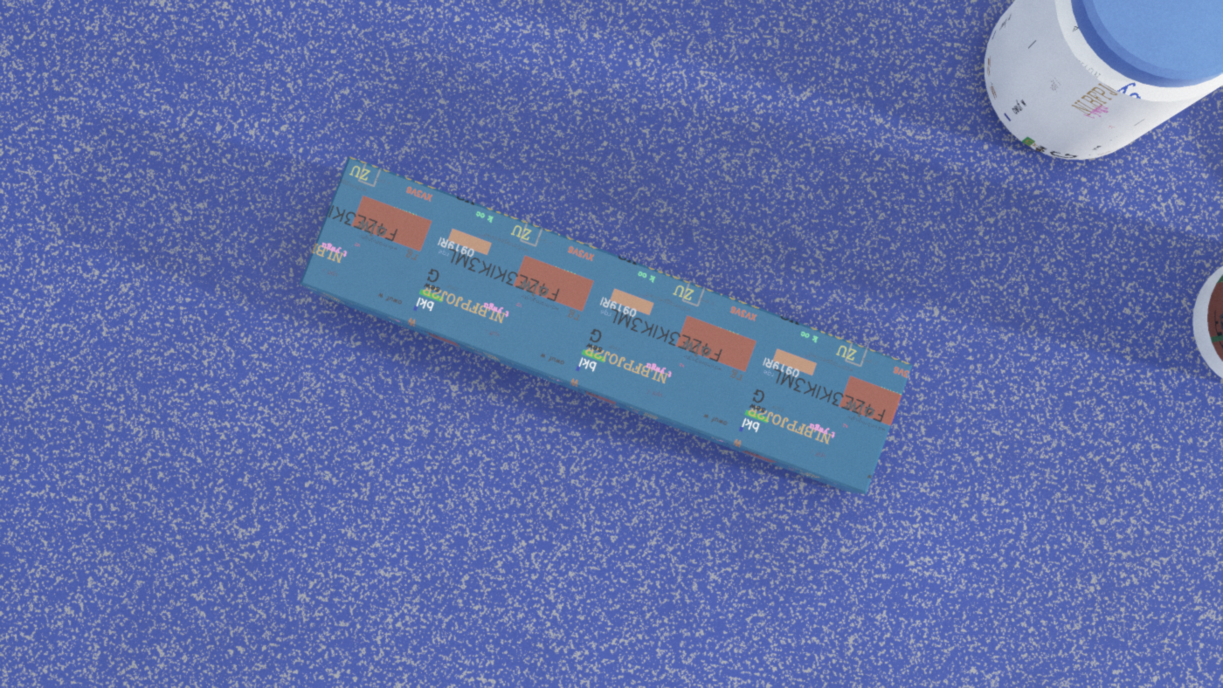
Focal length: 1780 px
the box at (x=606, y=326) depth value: 57.2 cm
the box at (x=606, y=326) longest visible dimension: 19.3 cm
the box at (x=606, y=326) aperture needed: 4.5 cm
